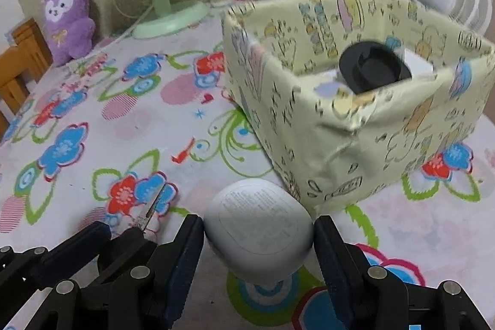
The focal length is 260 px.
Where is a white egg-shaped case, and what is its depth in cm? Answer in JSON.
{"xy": [259, 234], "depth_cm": 10.9}
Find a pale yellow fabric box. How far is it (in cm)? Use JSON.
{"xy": [389, 136], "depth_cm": 11.7}
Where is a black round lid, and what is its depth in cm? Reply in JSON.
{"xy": [374, 67], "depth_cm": 19.5}
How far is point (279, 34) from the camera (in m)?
0.215
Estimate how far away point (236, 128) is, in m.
0.242
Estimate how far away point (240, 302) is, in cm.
14.1
